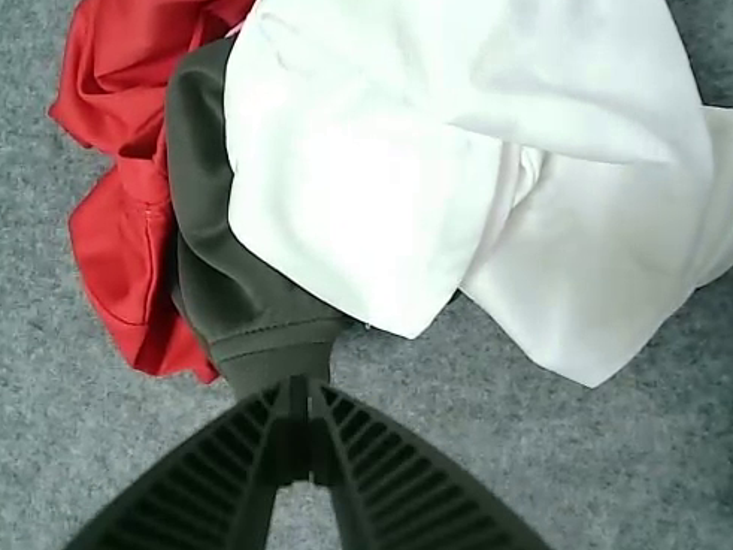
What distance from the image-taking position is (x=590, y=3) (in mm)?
192

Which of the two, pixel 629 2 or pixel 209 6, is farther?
pixel 209 6

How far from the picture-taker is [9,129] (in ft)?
1.033

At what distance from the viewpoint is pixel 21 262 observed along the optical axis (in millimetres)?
311

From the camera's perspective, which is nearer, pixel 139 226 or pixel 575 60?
pixel 575 60

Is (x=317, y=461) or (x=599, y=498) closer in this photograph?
(x=317, y=461)

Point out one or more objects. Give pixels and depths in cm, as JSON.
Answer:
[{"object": "dark shirt", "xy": [221, 251], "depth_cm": 22.7}, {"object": "red shirt", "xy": [126, 100], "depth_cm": 26.1}]

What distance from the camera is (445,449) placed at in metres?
0.278

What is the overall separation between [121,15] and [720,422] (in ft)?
0.873

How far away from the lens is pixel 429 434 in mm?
279

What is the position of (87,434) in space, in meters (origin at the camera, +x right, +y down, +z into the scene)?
(-0.127, 0.072, 0.302)

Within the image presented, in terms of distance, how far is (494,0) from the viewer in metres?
0.180

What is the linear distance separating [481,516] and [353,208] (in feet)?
0.420

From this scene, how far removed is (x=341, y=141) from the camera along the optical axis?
199mm

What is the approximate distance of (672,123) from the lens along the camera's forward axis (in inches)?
7.65

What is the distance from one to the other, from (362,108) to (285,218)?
0.152ft

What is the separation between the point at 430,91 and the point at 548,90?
32mm

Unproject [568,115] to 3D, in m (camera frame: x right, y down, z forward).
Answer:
(0.054, -0.042, 0.182)
